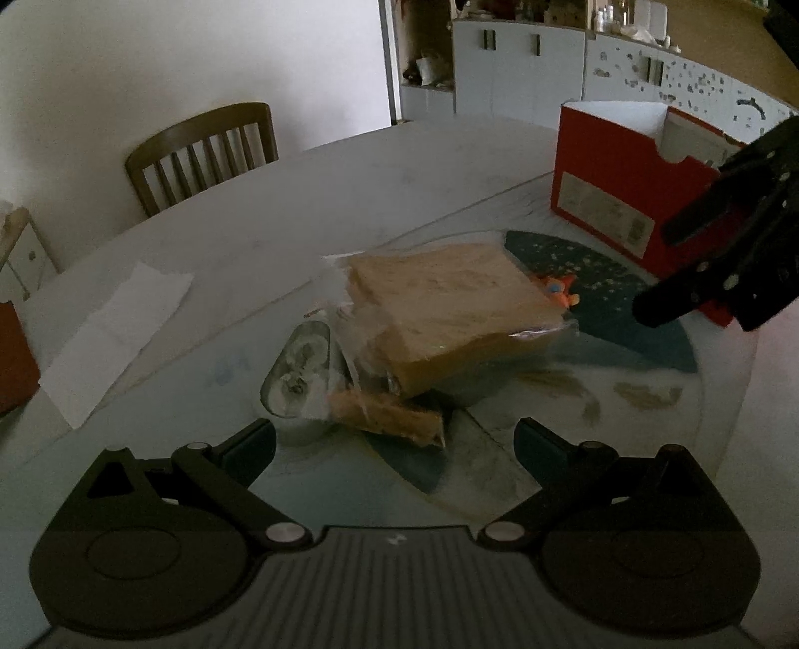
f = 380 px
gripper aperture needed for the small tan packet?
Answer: ~20 mm
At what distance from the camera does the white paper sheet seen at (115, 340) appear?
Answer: ~248 mm
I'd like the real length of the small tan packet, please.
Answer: ~58 mm
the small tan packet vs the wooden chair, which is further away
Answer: The wooden chair
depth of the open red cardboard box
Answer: ~237 mm
